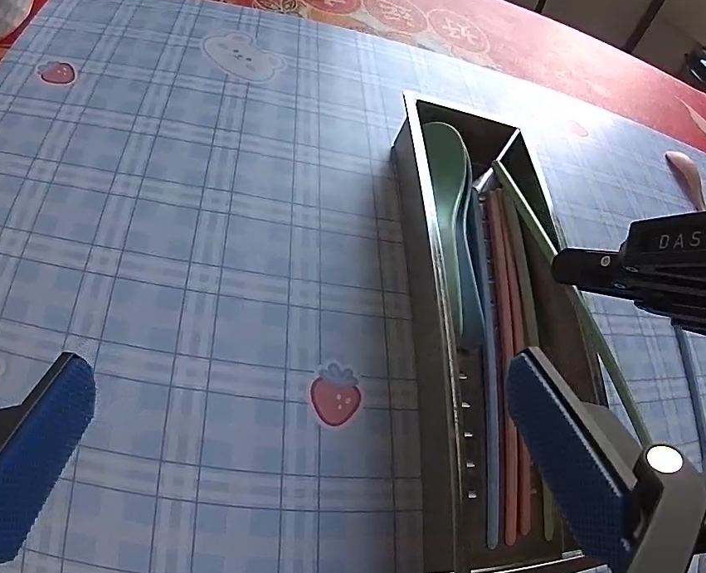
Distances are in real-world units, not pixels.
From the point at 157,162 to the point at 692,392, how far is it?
1.302 ft

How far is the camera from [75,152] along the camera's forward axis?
25.1 cm

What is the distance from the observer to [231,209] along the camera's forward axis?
0.27 metres

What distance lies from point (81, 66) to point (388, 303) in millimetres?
254

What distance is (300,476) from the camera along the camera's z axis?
0.21 m

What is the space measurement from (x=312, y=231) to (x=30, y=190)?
15.8 centimetres

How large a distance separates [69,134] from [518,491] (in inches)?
12.42

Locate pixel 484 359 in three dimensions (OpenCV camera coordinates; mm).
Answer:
(71, 40, 268)

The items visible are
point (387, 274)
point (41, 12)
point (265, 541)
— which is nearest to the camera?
point (265, 541)

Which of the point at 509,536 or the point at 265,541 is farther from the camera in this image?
the point at 509,536

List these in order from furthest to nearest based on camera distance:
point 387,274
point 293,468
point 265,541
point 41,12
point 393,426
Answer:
point 41,12, point 387,274, point 393,426, point 293,468, point 265,541

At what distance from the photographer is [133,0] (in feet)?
1.12

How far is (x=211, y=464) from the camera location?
0.20 meters

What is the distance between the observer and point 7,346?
18.9 centimetres

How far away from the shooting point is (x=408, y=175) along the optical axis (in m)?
0.30

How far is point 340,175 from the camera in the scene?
309 mm

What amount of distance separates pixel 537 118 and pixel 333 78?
19.9cm

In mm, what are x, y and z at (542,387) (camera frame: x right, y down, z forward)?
(39, 22, 100)

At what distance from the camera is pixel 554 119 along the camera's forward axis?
44.0cm

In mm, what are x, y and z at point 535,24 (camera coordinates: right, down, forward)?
(249, -329, 573)

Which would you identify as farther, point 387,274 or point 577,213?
point 577,213

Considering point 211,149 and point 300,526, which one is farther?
point 211,149

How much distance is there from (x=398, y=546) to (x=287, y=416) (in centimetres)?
7.8
